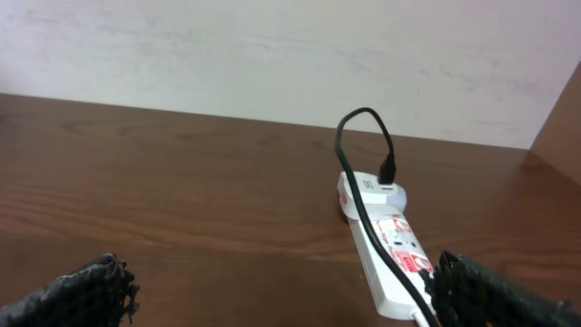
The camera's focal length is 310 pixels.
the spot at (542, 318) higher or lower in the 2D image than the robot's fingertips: Lower.
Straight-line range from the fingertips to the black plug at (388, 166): 29.0 cm.
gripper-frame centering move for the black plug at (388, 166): 12.9 cm to the right / 7.0 cm down.
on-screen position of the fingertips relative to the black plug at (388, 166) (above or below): Below.
